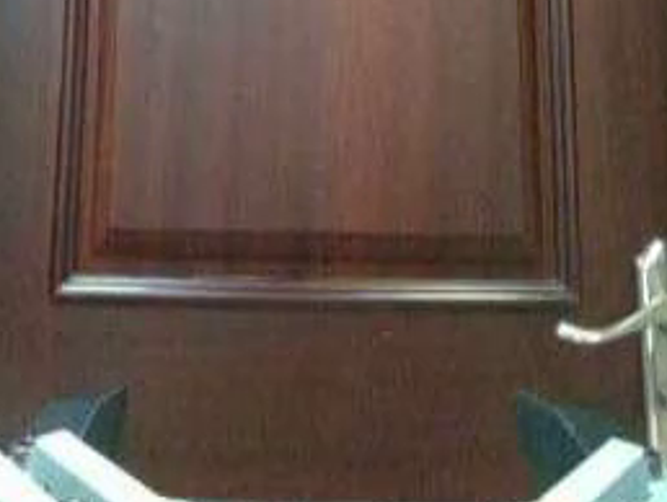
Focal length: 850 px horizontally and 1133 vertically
### From where this photo was taken, how far away is the point at 420,353? Report lengths in inches. Format: JSON
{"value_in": 27.8}

### What's the camera's distance to the point at 244,21? Report lengths in inches. Format: JSON
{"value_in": 28.6}

### Roughly how far is the point at 169,278 from the point at 32,272 in the actual scene? Report lengths in inches. Format: JSON
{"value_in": 4.6}

